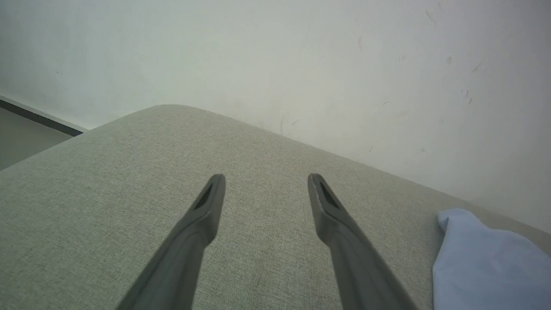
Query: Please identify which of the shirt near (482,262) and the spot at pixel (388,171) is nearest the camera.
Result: The shirt near (482,262).
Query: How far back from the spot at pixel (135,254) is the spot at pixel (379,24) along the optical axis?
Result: 0.281 metres.
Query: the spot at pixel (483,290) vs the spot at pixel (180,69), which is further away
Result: The spot at pixel (180,69).
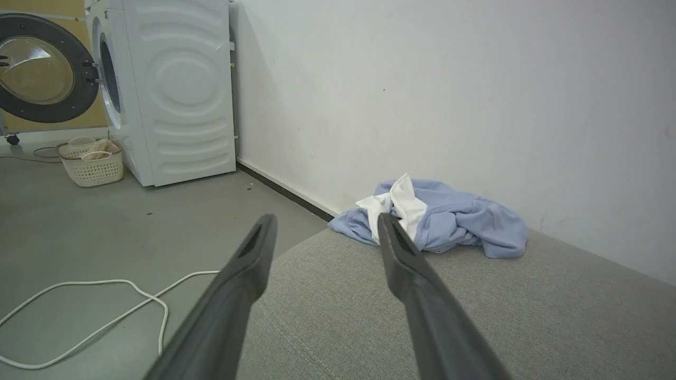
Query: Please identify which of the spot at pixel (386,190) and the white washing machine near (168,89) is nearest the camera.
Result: The spot at pixel (386,190).
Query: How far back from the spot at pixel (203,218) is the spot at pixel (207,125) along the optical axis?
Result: 0.225 metres.
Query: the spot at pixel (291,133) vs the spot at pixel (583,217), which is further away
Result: The spot at pixel (291,133).
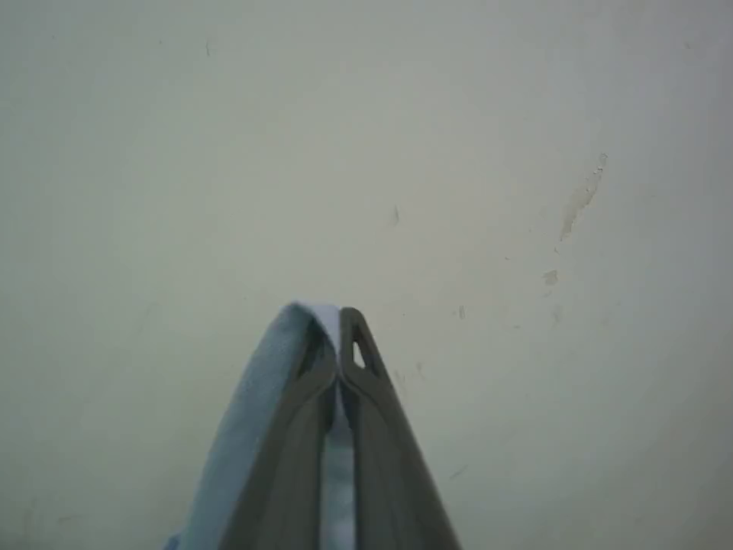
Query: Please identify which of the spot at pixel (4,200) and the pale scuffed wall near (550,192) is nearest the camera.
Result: The spot at pixel (4,200).
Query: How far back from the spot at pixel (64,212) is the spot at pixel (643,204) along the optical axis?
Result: 0.109 metres.
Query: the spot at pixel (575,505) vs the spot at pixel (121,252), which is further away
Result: The spot at pixel (575,505).
